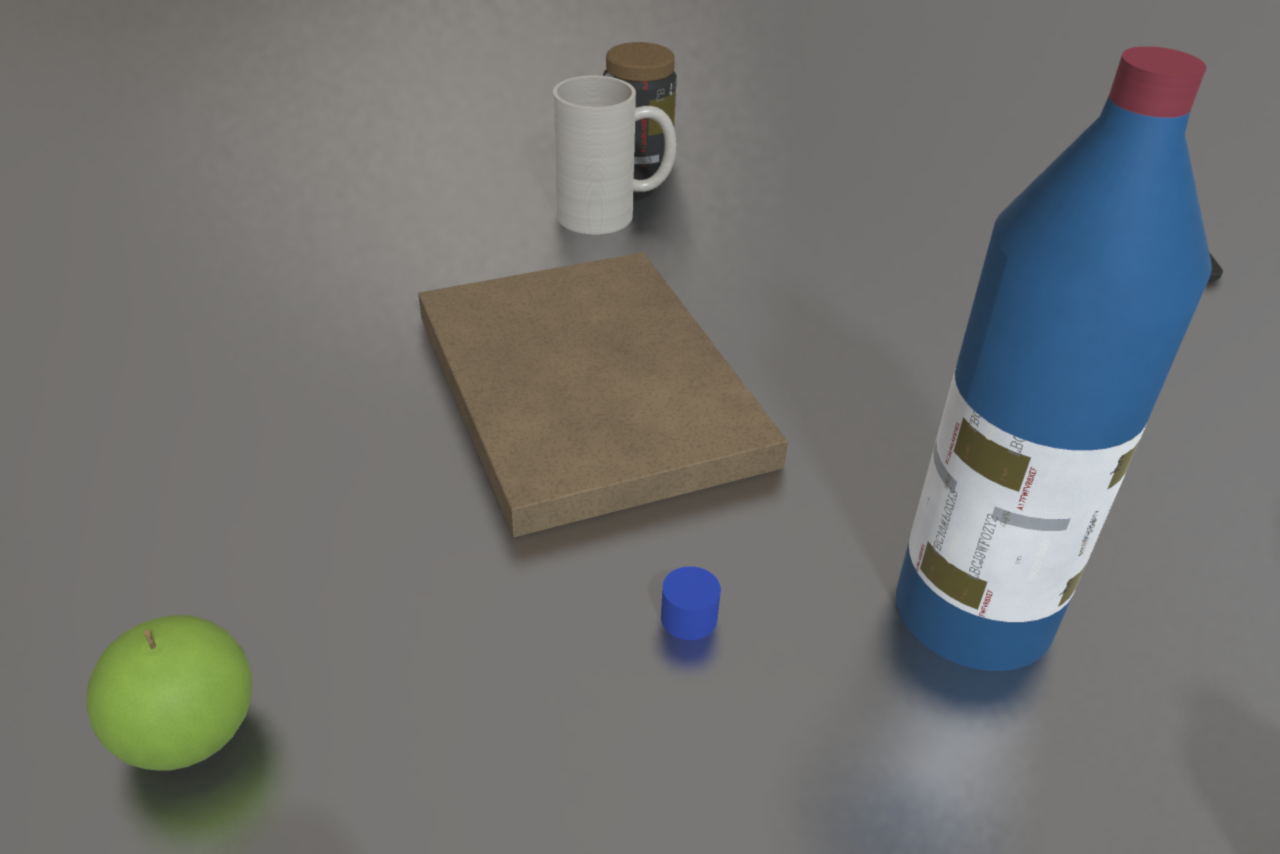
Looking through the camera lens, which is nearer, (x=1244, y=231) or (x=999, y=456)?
(x=999, y=456)

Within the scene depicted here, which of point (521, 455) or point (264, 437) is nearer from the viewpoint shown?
point (521, 455)

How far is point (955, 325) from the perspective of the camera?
0.817 m

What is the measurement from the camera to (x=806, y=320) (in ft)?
2.678

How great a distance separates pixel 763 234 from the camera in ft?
3.008

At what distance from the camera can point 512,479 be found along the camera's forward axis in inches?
24.95

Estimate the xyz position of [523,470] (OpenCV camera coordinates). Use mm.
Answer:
(-70, 26, 640)

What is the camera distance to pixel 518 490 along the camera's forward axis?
62.7 centimetres

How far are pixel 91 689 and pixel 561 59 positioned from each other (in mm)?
925

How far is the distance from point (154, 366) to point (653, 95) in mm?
486

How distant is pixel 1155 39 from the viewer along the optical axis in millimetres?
1319

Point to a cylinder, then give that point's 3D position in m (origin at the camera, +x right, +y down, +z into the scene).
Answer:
[690,602], at (0.027, 0.093, 0.563)

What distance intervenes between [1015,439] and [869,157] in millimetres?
631

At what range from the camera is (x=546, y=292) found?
2.600 ft

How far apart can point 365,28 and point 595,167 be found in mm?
564

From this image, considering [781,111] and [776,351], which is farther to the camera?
[781,111]

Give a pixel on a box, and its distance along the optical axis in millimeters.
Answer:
(593, 391), 702 millimeters

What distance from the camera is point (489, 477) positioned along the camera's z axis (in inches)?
26.15

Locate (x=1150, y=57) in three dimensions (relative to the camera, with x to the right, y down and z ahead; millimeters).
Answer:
(193, -140, 402)
